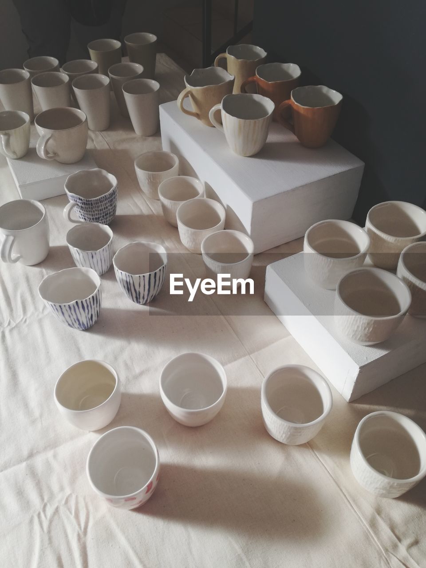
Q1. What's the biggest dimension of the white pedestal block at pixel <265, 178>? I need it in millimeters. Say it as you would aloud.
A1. Three hundred seven millimetres

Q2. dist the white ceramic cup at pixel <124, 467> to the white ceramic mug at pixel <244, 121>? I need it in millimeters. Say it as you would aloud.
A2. Five hundred twenty-two millimetres

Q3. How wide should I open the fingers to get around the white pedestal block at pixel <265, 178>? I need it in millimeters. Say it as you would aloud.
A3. One hundred ninety-six millimetres

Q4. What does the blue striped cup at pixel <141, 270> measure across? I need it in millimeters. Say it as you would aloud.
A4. Seventy-four millimetres

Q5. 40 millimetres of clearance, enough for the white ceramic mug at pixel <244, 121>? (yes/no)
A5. No

